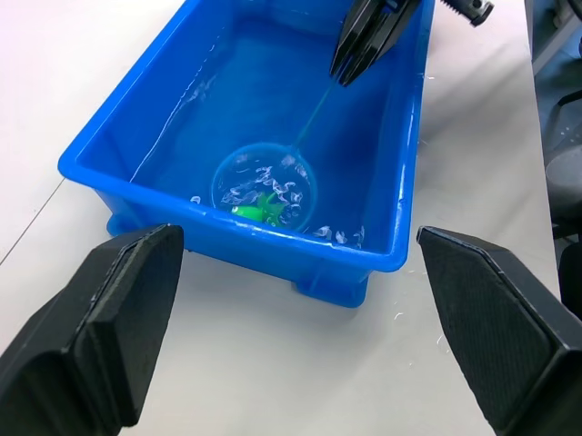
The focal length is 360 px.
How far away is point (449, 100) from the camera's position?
363mm

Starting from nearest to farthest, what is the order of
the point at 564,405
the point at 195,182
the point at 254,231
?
the point at 564,405 < the point at 254,231 < the point at 195,182

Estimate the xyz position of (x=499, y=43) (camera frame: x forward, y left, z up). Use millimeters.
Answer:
(422, -256, 214)

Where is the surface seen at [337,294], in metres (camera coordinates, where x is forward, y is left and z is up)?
(0.234, -0.033, -0.049)

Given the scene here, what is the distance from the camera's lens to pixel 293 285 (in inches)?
9.74

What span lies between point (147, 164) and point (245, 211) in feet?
0.280

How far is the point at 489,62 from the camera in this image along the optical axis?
401 mm

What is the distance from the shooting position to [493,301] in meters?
0.067

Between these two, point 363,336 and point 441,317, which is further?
point 363,336

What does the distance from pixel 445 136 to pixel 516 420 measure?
1.036 ft

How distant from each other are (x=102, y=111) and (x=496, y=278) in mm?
228

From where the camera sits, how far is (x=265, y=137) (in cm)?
29.8

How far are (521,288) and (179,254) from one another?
8.0 centimetres

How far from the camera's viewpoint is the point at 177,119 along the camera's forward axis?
0.291 meters

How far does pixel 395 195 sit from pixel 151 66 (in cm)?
18.3

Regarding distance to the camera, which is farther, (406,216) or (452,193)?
(452,193)

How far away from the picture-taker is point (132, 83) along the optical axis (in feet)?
0.751

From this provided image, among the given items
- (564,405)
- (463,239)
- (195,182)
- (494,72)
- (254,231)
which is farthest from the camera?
(494,72)

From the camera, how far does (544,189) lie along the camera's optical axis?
31.6cm

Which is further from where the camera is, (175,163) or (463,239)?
(175,163)

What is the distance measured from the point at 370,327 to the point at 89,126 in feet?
0.712

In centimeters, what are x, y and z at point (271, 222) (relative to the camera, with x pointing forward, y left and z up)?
(25.7, 1.2, -0.2)

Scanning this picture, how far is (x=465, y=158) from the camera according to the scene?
1.069 ft
